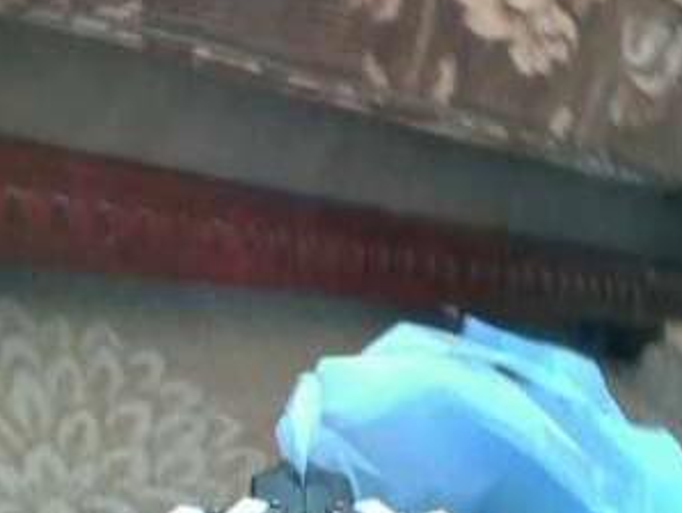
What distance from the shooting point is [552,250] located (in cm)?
109.3

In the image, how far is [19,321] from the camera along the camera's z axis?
696mm

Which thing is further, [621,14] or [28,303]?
[621,14]

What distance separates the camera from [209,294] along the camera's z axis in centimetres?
89.5

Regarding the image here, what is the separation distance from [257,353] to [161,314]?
0.377ft

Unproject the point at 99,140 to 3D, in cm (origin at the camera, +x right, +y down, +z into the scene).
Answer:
(-21.4, -7.7, 63.6)

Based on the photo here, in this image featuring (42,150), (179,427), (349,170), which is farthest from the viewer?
(349,170)

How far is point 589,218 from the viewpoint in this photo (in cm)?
110.8

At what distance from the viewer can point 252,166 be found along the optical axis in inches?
29.08

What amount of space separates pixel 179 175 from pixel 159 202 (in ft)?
0.09

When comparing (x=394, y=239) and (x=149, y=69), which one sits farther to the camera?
(x=394, y=239)

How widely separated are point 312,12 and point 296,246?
0.24m

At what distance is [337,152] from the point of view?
2.590 feet

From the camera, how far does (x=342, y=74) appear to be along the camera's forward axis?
630 millimetres

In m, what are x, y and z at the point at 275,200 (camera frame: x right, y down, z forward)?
(-0.070, -0.044, 0.767)

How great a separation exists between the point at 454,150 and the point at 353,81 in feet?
0.90

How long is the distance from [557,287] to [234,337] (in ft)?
1.68

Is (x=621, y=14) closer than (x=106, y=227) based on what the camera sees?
No

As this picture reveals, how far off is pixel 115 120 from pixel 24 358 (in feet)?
0.61

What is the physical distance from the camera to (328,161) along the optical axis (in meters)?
0.79

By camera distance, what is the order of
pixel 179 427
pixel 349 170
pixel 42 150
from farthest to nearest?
pixel 349 170, pixel 179 427, pixel 42 150

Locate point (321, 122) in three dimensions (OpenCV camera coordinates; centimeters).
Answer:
(-2.2, -10.3, 76.0)

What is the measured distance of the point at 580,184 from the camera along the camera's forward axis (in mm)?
1051
